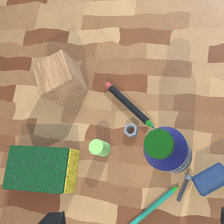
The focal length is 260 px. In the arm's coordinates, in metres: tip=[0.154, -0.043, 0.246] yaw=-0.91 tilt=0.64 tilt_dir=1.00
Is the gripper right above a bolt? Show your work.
Bolt: pixel (184, 187)
Going straight down, the gripper lands at: (186, 193)
Error right in the image ≈ -0.002 m
Error up in the image ≈ 0.008 m
Image right, in the arm's axes = (cos(yaw), sin(yaw)) = (cos(-0.91), sin(-0.91)) = (0.614, -0.790)
Image up, in the arm's axes = (-sin(yaw), cos(yaw)) = (0.790, 0.614)
Move = error right × image right + error up × image up = -0.002 × (0.614, -0.790) + 0.008 × (0.790, 0.614) = (0.005, 0.006) m
New position = tip + move = (0.154, -0.043) + (0.005, 0.006) = (0.159, -0.037) m
Distance to move = √(0.005² + 0.006²) = 0.008 m
Lined up (within 0.02 m)? 0.008 < 0.02, so yes
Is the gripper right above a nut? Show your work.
Nut: pixel (127, 128)
Going straight down, the gripper lands at: (186, 193)
Error right in the image ≈ -0.084 m
Error up in the image ≈ 0.098 m
Image right, in the arm's axes = (cos(yaw), sin(yaw)) = (cos(-0.91), sin(-0.91)) = (0.614, -0.790)
Image up, in the arm's axes = (-sin(yaw), cos(yaw)) = (0.790, 0.614)
Move = error right × image right + error up × image up = -0.084 × (0.614, -0.790) + 0.098 × (0.790, 0.614) = (0.026, 0.127) m
New position = tip + move = (0.154, -0.043) + (0.026, 0.127) = (0.180, 0.084) m
Distance to move = √(0.026² + 0.127²) = 0.130 m
Lined up (within 0.02 m)? 0.130 ≥ 0.02, so no
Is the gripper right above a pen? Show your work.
Pen: pixel (154, 206)
Going straight down, the gripper lands at: (186, 193)
Error right in the image ≈ -0.045 m
Error up in the image ≈ -0.016 m
Image right, in the arm's axes = (cos(yaw), sin(yaw)) = (cos(-0.91), sin(-0.91)) = (0.614, -0.790)
Image up, in the arm's axes = (-sin(yaw), cos(yaw)) = (0.790, 0.614)
Move = error right × image right + error up × image up = -0.045 × (0.614, -0.790) + (-0.016) × (0.790, 0.614) = (-0.040, 0.026) m
New position = tip + move = (0.154, -0.043) + (-0.040, 0.026) = (0.114, -0.017) m
Distance to move = √((-0.040)² + 0.026²) = 0.048 m
Lined up (within 0.02 m)? 0.048 ≥ 0.02, so no
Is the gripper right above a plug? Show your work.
Plug: pixel (213, 178)
Going straight down, the gripper lands at: (186, 193)
Error right in the image ≈ 0.038 m
Error up in the image ≈ 0.019 m
Image right, in the arm's axes = (cos(yaw), sin(yaw)) = (cos(-0.91), sin(-0.91)) = (0.614, -0.790)
Image up, in the arm's axes = (-sin(yaw), cos(yaw)) = (0.790, 0.614)
Move = error right × image right + error up × image up = 0.038 × (0.614, -0.790) + 0.019 × (0.790, 0.614) = (0.038, -0.018) m
New position = tip + move = (0.154, -0.043) + (0.038, -0.018) = (0.192, -0.061) m
Distance to move = √(0.038² + (-0.018)²) = 0.042 m
Lined up (within 0.02 m)? 0.042 ≥ 0.02, so no
